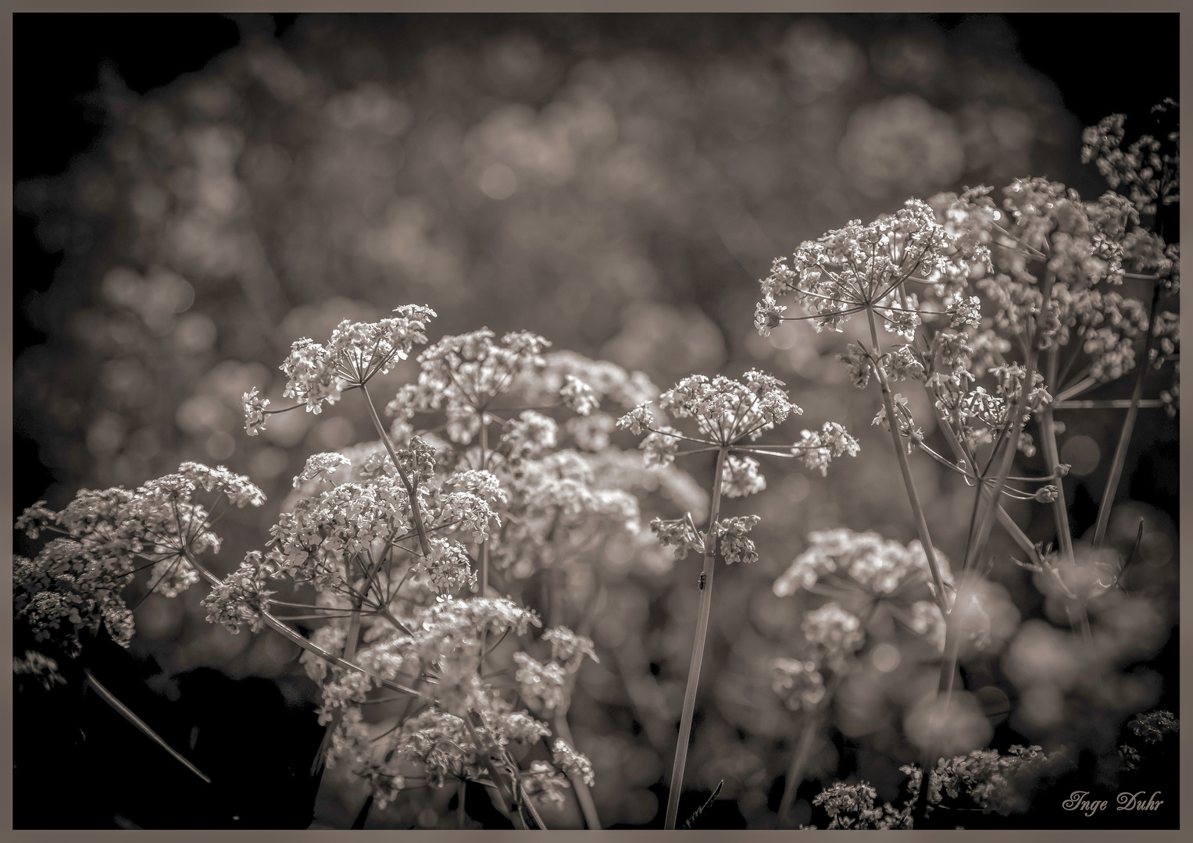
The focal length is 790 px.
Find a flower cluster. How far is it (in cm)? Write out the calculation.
Position in the image: (118, 549)
Edges: (16, 610), (244, 477)
Size in pixels = √((244 − 16)² + (610 − 477)²) = 264 px
Real size ≈ 6.9 cm
Depth = focal length × real size / size in pixels = 790 × 6.9 / 264 = 20.6 cm
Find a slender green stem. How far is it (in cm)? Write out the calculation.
Position in the image: (696, 651)
Edges: (670, 826), (724, 447)
Size in pixels = √((724 − 670)² + (826 − 447)²) = 383 px
Real size ≈ 9.7 cm
Depth = focal length × real size / size in pixels = 790 × 9.7 / 383 = 20.0 cm
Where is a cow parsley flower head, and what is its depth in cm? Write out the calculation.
Position in the image: (871, 271)
Edges: (759, 304), (984, 244)
Size in pixels = √((984 − 759)² + (304 − 244)²) = 233 px
Real size ≈ 5.7 cm
Depth = focal length × real size / size in pixels = 790 × 5.7 / 233 = 19.3 cm
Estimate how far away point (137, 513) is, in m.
0.199
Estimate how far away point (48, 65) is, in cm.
27.1
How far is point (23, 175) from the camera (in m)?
0.269
